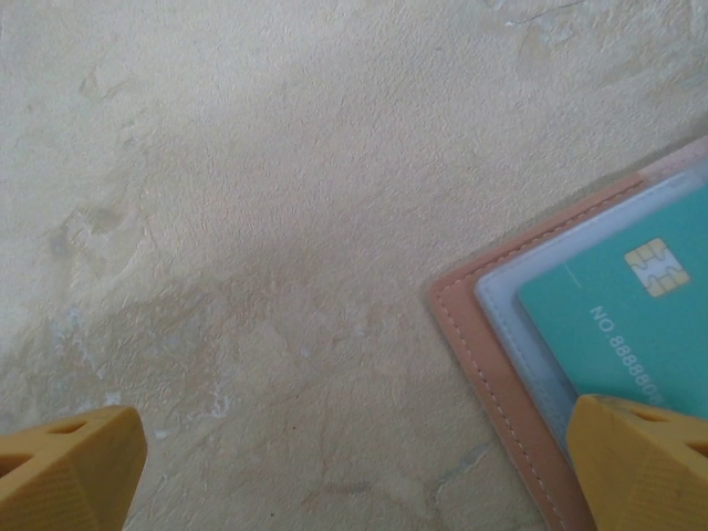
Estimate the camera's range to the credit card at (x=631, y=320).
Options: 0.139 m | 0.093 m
0.093 m
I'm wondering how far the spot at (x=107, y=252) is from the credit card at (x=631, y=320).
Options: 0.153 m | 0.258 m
0.153 m
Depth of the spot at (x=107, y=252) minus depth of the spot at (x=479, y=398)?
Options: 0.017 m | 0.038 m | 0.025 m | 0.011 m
0.038 m
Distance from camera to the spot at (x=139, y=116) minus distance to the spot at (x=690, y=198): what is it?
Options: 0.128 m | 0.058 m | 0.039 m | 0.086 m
0.058 m
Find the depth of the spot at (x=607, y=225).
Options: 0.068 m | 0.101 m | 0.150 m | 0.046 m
0.101 m
